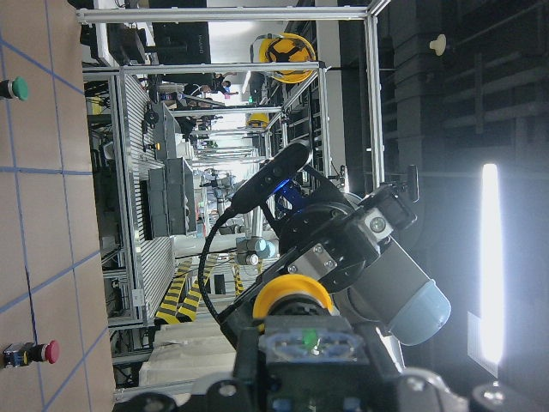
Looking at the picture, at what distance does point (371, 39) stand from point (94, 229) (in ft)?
3.57

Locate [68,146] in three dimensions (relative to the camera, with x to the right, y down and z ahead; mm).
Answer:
(-549, -161, 1047)

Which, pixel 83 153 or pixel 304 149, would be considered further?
pixel 83 153

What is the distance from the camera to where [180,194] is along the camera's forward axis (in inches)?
81.50

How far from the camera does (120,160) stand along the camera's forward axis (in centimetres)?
175.9

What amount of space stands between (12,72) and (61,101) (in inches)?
10.01

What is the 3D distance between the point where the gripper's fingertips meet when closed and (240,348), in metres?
0.04

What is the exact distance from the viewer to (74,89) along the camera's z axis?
44.32 inches

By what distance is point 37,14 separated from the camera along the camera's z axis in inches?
35.76

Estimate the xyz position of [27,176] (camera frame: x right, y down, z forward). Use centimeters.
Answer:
(-50.7, -6.4, 80.8)

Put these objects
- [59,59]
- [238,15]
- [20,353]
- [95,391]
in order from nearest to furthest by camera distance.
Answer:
[20,353] < [59,59] < [95,391] < [238,15]

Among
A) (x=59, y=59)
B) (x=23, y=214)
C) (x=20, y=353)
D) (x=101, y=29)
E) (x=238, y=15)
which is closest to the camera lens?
(x=20, y=353)

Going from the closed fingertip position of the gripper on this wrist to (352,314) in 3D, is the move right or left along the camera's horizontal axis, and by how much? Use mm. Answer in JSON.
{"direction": "right", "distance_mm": 76}

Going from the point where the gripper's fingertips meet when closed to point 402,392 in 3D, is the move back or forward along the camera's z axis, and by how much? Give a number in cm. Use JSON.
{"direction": "back", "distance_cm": 5.5}

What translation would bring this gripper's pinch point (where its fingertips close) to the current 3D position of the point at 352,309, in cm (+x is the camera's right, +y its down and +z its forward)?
(7.6, 6.1, 30.3)

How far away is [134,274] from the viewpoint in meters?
1.79

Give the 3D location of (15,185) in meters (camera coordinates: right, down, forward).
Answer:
(-0.495, -0.041, 0.750)

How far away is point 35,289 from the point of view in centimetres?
80.1

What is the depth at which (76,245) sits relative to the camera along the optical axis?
104.7cm

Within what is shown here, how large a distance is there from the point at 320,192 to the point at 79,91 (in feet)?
3.55

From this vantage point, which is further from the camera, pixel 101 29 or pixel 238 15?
pixel 101 29

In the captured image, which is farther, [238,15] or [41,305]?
[238,15]

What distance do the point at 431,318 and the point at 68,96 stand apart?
1.05 metres

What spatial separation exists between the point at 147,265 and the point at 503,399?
6.583ft

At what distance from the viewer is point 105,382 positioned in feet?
3.96

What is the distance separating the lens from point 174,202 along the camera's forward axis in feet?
6.77

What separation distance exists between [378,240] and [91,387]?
3.603ft
